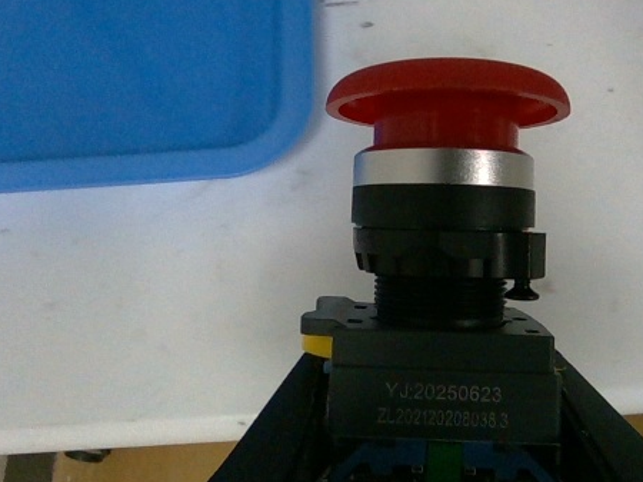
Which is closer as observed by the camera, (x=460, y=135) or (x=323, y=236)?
(x=460, y=135)

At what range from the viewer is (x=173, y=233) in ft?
0.88

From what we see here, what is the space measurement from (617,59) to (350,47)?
134 millimetres

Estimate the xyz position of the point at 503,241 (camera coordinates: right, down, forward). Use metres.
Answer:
(0.026, 0.000, 0.078)

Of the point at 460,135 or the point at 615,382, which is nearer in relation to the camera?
the point at 460,135

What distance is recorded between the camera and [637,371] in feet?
0.74

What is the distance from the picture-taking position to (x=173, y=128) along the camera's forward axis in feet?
0.93

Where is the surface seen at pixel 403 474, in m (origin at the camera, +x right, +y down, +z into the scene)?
(0.011, 0.031, 0.076)

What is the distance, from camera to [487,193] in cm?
7.8

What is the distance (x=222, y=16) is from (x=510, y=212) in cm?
25.8

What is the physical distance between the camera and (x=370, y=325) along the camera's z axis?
0.262ft

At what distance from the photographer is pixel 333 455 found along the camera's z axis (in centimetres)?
7.9

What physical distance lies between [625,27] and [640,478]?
27.4 cm

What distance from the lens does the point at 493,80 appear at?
75mm

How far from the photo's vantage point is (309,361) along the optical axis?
8.8cm

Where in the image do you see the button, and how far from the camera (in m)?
(445, 213), 0.078 m
